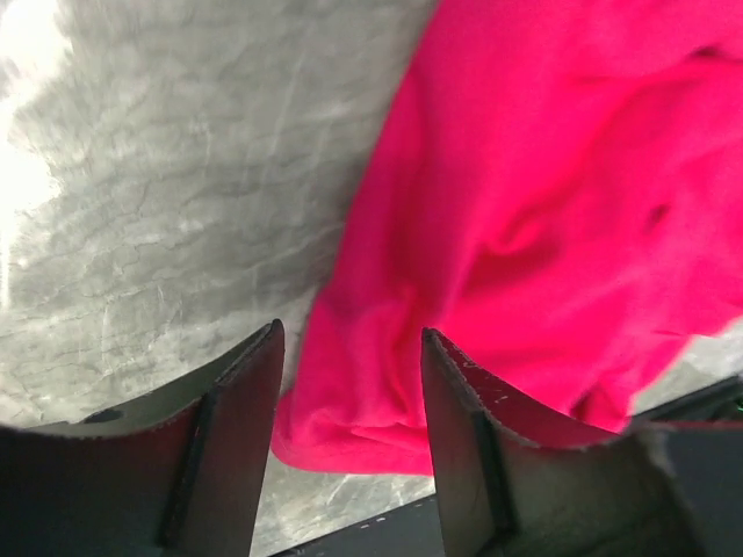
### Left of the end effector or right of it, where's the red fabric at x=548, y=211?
right

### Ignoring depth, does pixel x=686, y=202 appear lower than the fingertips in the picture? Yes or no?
no

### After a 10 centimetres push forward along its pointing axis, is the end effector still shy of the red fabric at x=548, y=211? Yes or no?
no

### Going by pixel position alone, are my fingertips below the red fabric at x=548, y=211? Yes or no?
yes

